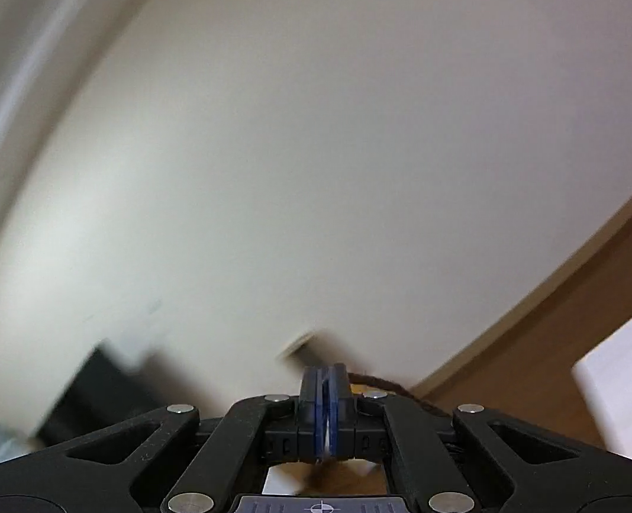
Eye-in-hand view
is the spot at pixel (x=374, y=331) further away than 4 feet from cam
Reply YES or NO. YES
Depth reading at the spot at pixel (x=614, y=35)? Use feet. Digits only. 4.9
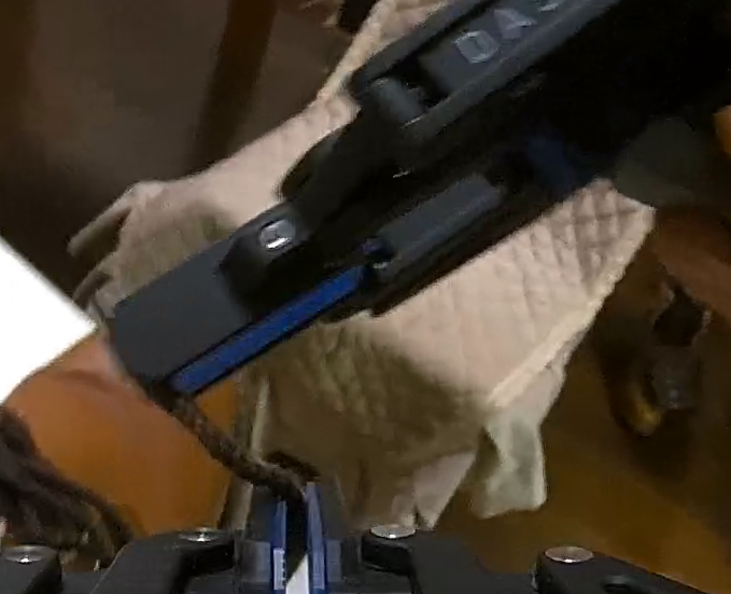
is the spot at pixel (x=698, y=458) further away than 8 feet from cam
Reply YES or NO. NO
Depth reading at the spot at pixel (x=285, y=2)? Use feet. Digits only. 5.6
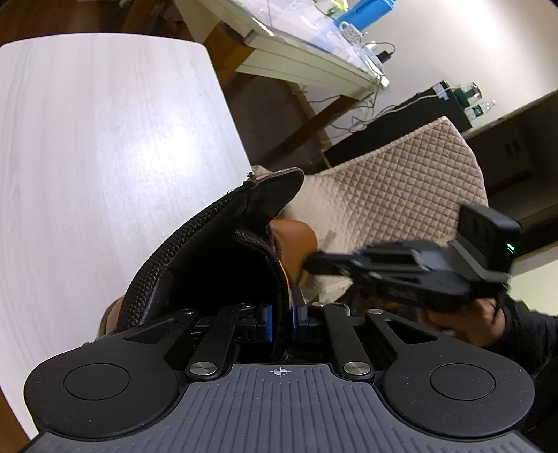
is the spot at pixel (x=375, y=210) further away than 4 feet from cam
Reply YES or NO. NO
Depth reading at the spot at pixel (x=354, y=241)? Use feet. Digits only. 3.0
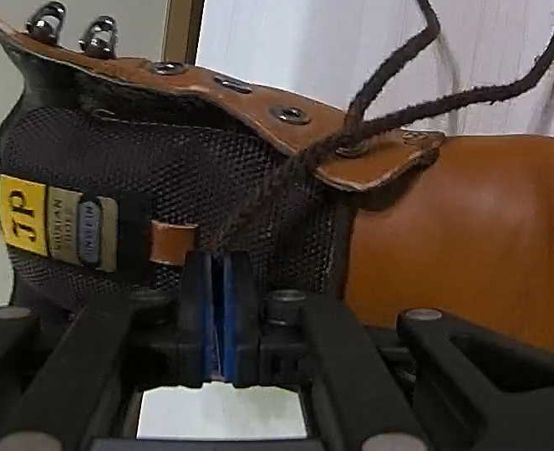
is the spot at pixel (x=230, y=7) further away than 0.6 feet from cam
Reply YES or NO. YES
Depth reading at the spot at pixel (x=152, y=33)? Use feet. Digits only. 5.7
